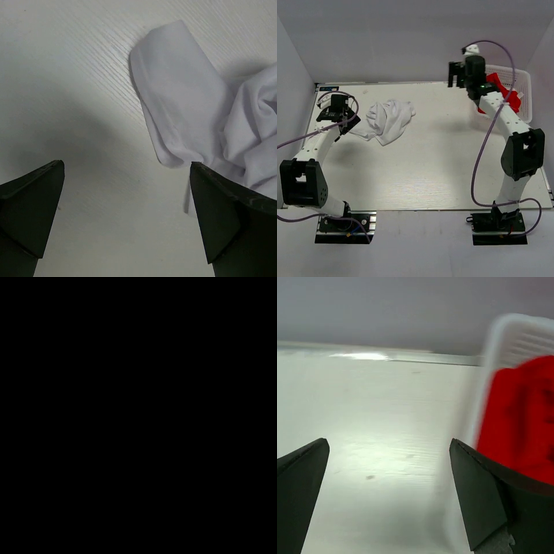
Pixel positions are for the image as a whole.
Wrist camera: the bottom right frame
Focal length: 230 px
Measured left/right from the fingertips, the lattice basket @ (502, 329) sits 16 cm right.
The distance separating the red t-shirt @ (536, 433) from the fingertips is 24 cm.
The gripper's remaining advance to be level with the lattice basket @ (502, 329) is 23 cm.
